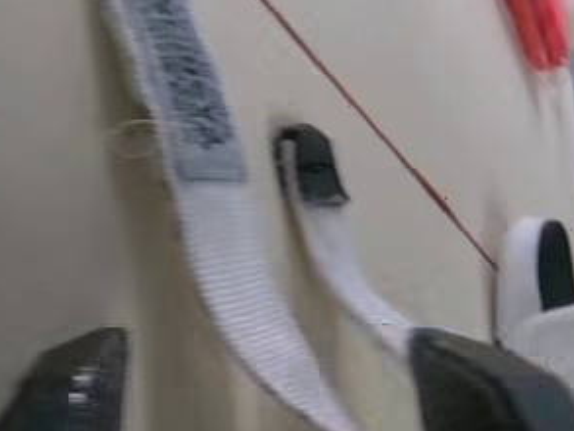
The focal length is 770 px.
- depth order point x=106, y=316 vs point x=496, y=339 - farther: Point x=496, y=339
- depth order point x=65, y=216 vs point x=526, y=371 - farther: Point x=65, y=216
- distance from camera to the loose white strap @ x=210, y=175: 4.6 inches
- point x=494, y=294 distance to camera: 12.8 inches
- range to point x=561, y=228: 13.9 inches
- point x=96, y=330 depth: 3.9 inches
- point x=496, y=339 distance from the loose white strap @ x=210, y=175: 8.6 inches
